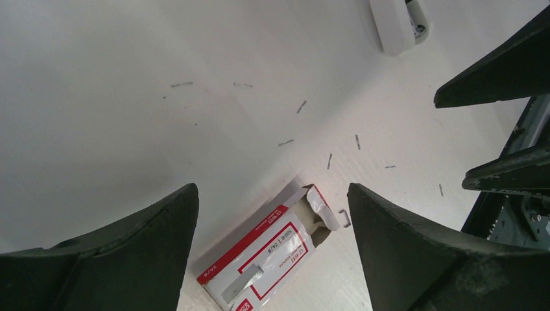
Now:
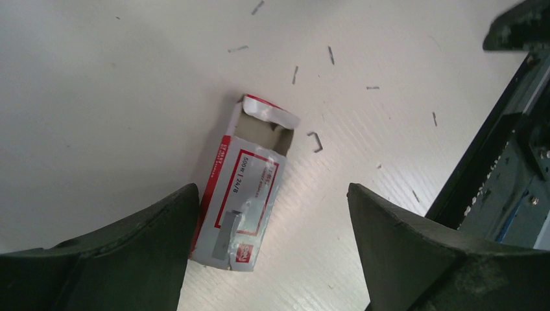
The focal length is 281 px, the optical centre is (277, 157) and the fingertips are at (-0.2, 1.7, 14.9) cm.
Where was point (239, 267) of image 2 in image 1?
out of view
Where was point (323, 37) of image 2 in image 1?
[351, 127]
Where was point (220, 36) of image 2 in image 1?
[272, 133]
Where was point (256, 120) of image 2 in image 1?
[308, 208]
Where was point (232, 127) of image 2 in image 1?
[291, 202]
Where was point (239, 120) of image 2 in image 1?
[298, 201]
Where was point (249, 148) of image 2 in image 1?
[296, 225]
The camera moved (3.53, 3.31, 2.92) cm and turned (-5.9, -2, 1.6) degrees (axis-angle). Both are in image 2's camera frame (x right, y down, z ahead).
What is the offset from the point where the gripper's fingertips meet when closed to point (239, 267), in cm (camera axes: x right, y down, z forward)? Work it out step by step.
Match in image 1: out of view, so can't triangulate
Depth ~ 14.7 cm
Right of the camera = (x - centre x) * depth / focal length = (239 - 277) * 14.7 / 281 = -2.0 cm
Down from the camera = (y - centre y) * depth / focal length = (267 - 157) * 14.7 / 281 = 5.8 cm
Offset = (right, down, depth) - fingertips = (-2.0, 5.8, 14.7) - (-0.2, 1.7, 14.9) = (-1.8, 4.1, -0.2) cm
Between the fingers? no
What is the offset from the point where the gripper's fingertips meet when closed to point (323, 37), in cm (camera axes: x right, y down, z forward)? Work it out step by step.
Match in image 1: (351, 127)
Lens distortion: small
With the camera's turn undone = (351, 127) rotated by (5.9, 2, -1.6) degrees = (362, 95)
Disparity in y = 95 - 37 = 58 px
Pixels from centre = 95 - 157 = -62 px
Depth = (focal length * move down - pixels from centre * move ahead) / disparity = (281 * 3.31 - (-62) * 2.92) / 58 = (930.11 - (-181.04)) / 58 = 1111.15 / 58 = 19.2 cm
Right of the camera = (x - centre x) * depth / focal length = (323 - 277) * 19.2 / 281 = 3.1 cm
Down from the camera = (y - centre y) * depth / focal length = (37 - 157) * 19.2 / 281 = -8.2 cm
Offset = (right, down, depth) - fingertips = (3.1, -8.2, 19.2) - (-0.2, 1.7, 14.9) = (3.3, -9.9, 4.3) cm
Between the fingers? no
